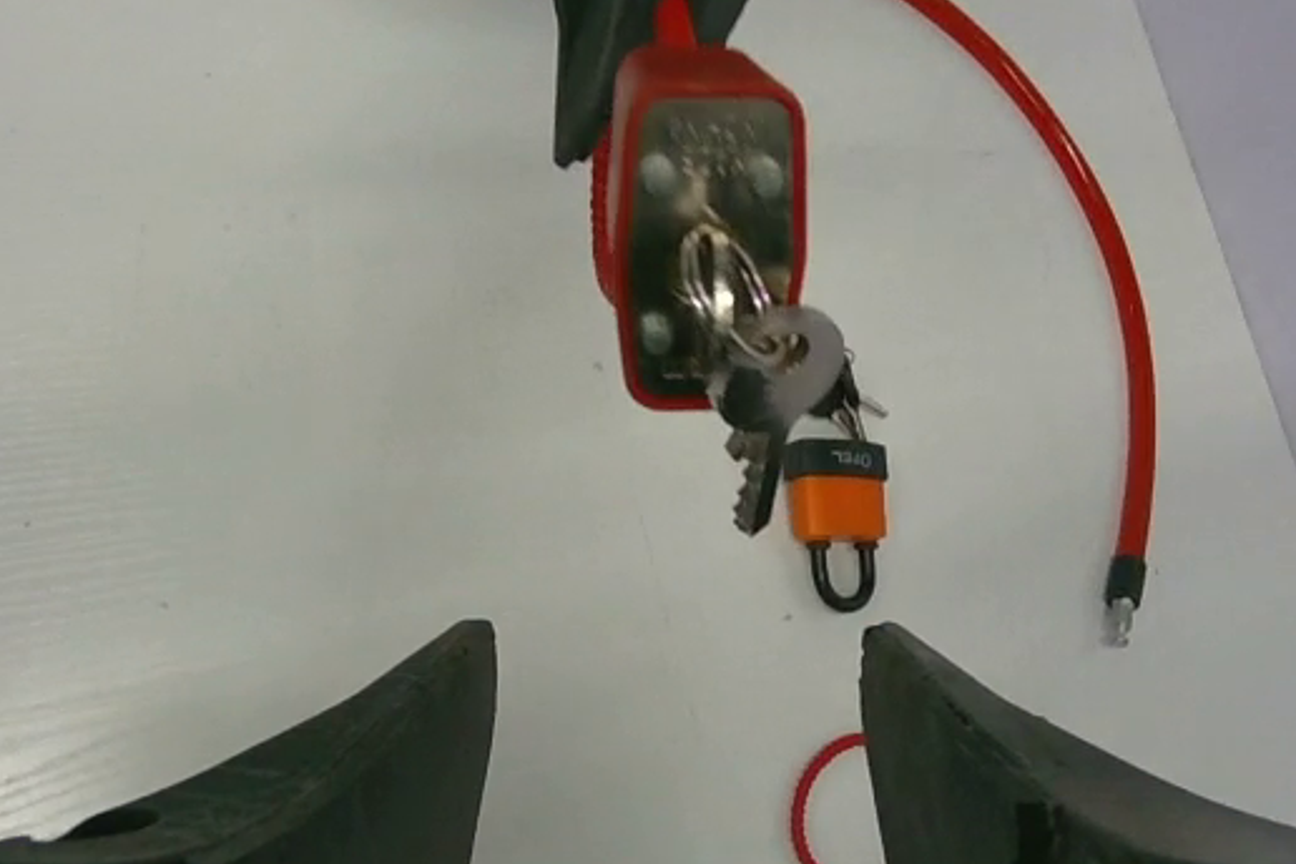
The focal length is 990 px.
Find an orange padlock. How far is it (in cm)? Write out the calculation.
Location: (832, 475)
Edges: (836, 440), (836, 609)
Apparent span = 609 - 440 = 169 px
Real span ≈ 7.1 cm
Distance = focal length * real span / apparent span = 990 * 7.1 / 169 = 41.6 cm
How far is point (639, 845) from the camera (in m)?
0.359
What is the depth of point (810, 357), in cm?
9.1
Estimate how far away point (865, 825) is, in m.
0.405
